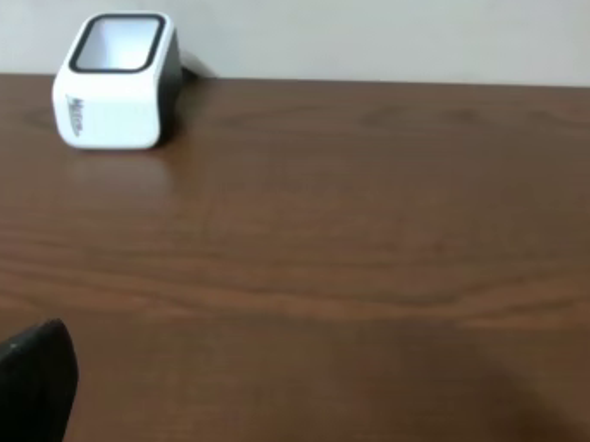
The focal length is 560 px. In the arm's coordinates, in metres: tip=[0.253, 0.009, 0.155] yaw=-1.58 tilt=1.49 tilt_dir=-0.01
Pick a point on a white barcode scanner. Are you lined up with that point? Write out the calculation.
White barcode scanner: at (117, 81)
Where the gripper would land if lowered vertically: below the picture
Error right in the picture: about -0.190 m
Error up in the picture: about 0.363 m
Picture right, in the arm's axes = (cos(yaw), sin(yaw)) = (cos(-1.58), sin(-1.58)) = (-0.009, -1.000)
Picture up, in the arm's axes = (-sin(yaw), cos(yaw)) = (1.000, -0.009)
Move = error right * picture right + error up * picture up = -0.190 * (-0.009, -1.000) + 0.363 * (1.000, -0.009) = (0.365, 0.187) m
Target = tip + move = (0.253, 0.009) + (0.365, 0.187) = (0.618, 0.196) m
Length of the move = sqrt(0.365^2 + 0.187^2) = 0.410 m
Lined up (within 0.02 m)? 0.410 >= 0.02, so no
